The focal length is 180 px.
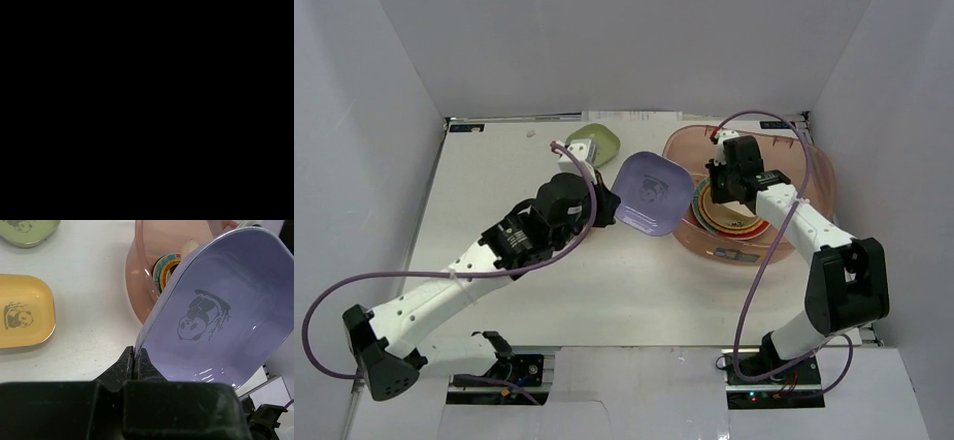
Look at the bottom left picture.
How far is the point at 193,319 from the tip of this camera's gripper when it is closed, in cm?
6.1

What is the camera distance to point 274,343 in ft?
0.57

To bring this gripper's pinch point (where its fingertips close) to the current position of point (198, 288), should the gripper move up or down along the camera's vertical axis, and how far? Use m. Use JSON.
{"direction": "up", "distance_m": 0.053}

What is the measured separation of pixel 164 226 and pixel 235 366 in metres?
0.55

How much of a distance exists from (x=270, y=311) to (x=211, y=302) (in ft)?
0.21

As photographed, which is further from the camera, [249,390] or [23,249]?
[249,390]

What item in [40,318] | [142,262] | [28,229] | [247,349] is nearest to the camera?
[247,349]

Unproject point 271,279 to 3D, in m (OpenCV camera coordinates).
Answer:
(0.107, -0.044, 0.150)

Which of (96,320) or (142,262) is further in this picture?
(96,320)

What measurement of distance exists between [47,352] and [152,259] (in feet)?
1.26

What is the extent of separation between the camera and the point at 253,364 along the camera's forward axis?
0.19 metres

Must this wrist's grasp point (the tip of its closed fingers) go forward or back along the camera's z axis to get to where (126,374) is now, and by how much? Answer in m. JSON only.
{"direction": "back", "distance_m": 0.061}

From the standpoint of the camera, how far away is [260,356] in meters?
0.18

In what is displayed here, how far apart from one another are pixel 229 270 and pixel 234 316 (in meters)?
0.05

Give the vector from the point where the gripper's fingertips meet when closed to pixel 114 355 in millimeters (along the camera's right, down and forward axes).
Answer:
(-63, 39, 273)

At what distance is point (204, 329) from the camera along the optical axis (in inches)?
6.97

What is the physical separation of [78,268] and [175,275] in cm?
38.9

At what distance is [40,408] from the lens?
1.25 inches

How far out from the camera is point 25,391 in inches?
1.33

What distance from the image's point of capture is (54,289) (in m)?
0.40

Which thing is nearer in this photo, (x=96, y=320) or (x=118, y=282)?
(x=96, y=320)

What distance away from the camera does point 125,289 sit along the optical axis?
0.48 meters

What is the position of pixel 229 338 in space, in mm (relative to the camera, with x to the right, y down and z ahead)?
(91, 7, 191)

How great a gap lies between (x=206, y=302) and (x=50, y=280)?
372 mm

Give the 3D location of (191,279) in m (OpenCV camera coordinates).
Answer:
(0.038, -0.042, 0.142)

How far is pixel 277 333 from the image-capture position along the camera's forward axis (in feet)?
0.57

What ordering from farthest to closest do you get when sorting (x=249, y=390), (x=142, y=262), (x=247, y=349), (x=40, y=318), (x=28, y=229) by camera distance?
(x=249, y=390) > (x=28, y=229) > (x=40, y=318) > (x=142, y=262) > (x=247, y=349)
